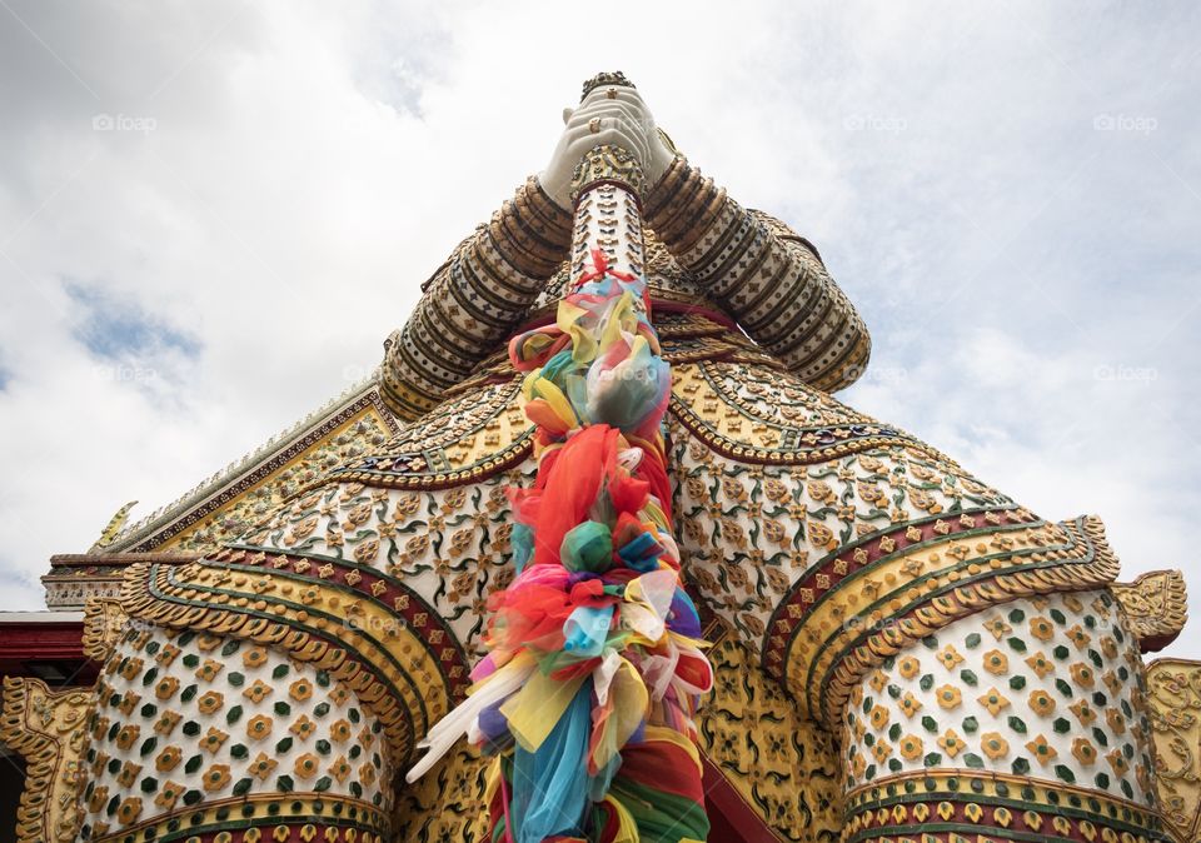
What's the blue fabric near (554, 777)'s width? (Unit: feet)
=> 0.6ft
What's the bundle of sacred cloth's width? (Unit: feet)
=> 1.5ft
What's the yellow fabric near (538, 708)'s width? (Unit: feet)
=> 0.3ft
Give the depth of the red fabric near (571, 487) relative to the camera. (Unit: feet)
=> 6.7ft
